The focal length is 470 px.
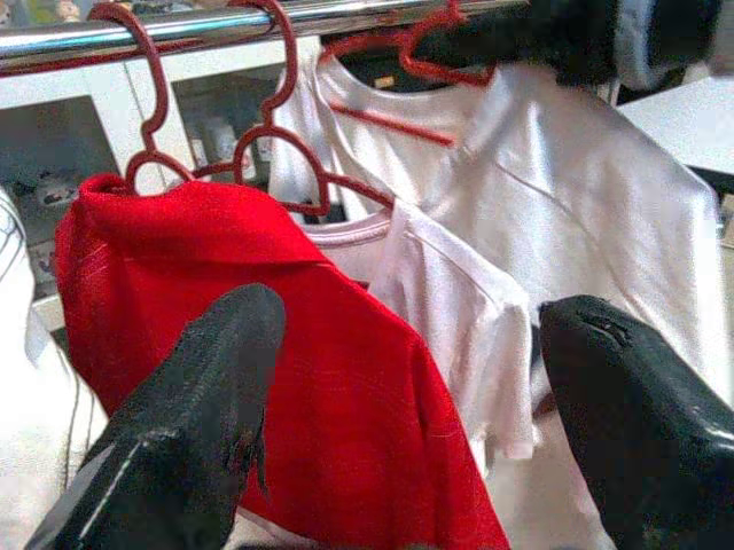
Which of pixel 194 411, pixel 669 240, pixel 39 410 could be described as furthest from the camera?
pixel 669 240

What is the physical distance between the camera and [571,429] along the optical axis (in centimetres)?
8.8

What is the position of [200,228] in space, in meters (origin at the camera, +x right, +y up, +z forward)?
(-0.099, 0.027, 0.273)

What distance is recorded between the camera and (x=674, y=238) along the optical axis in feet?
0.879

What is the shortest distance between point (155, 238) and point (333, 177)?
0.391 feet

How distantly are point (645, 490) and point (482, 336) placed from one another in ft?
0.797

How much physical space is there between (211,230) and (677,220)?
0.879 ft

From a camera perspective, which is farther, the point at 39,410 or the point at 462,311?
the point at 462,311

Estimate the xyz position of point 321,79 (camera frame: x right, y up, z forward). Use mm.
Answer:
(-40, 162, 385)

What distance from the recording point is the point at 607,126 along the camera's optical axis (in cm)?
27.7

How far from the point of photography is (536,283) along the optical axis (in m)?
0.323

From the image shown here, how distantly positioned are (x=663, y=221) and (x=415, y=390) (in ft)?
0.574

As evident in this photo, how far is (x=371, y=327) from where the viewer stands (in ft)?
0.910

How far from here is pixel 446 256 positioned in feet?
0.994

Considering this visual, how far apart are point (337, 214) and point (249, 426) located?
276 mm

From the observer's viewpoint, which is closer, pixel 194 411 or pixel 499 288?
pixel 194 411

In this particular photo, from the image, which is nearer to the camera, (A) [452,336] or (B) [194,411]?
(B) [194,411]

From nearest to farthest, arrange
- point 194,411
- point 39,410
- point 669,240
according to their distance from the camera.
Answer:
point 194,411 → point 39,410 → point 669,240

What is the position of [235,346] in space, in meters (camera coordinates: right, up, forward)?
(-0.022, -0.012, 0.075)

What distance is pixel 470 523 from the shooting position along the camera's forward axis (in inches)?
12.36

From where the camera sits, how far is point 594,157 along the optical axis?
285 millimetres

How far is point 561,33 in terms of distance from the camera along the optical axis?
255 millimetres

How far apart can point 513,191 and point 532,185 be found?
14 mm
